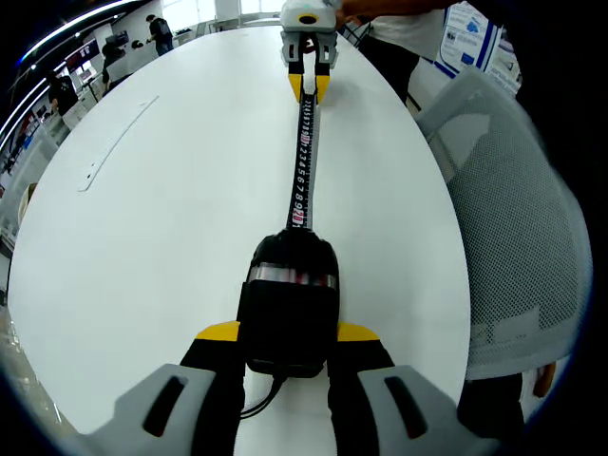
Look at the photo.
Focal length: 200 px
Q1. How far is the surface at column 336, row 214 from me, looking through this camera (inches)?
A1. 7.6 in

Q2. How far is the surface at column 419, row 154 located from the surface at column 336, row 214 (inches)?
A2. 7.4 in

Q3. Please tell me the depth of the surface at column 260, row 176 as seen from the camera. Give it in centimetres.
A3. 21.0 cm

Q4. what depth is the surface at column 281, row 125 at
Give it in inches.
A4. 9.9 in

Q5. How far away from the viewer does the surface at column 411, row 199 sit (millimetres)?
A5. 207 mm

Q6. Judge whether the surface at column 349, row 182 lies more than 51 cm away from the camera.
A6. no

